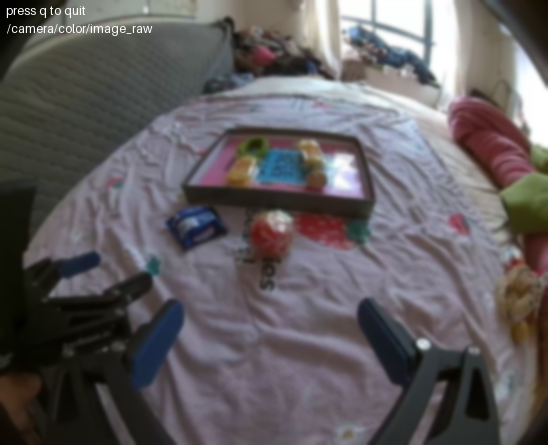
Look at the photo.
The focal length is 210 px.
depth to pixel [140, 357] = 0.061 meters
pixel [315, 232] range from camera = 0.277 meters
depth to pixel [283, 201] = 0.303 meters
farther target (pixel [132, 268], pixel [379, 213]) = Pixel [379, 213]
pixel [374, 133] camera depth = 0.454 meters
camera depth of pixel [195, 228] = 0.264 meters
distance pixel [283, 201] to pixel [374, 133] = 0.368 meters
